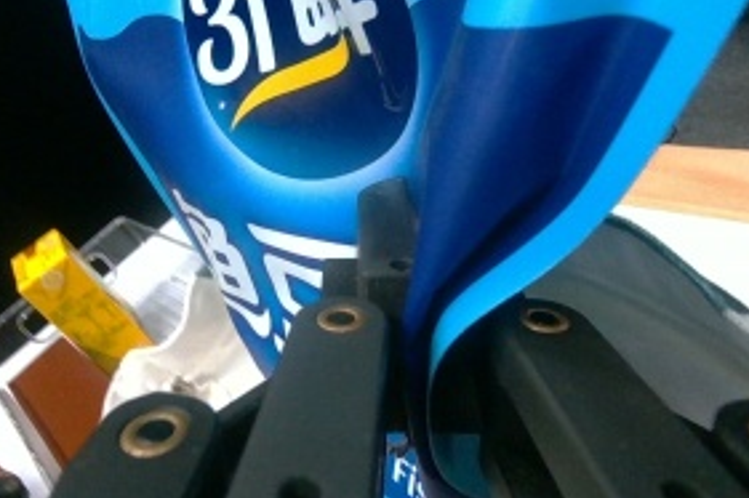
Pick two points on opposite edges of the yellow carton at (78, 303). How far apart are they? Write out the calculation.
Actual span ~ 4.2 cm
Endpoints: (57, 323), (102, 282)
Apparent span = sqrt((102 - 57)**2 + (323 - 282)**2) = 61 px
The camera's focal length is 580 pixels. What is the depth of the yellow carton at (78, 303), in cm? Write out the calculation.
Depth = focal length * actual span / apparent span = 580 * 4.2 / 61 = 39.9 cm
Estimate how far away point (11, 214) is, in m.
1.122
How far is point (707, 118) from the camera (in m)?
1.360
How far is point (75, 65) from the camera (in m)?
1.140
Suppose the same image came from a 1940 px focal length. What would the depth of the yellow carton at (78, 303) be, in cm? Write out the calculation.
Depth = focal length * actual span / apparent span = 1940 * 4.2 / 61 = 133.6 cm
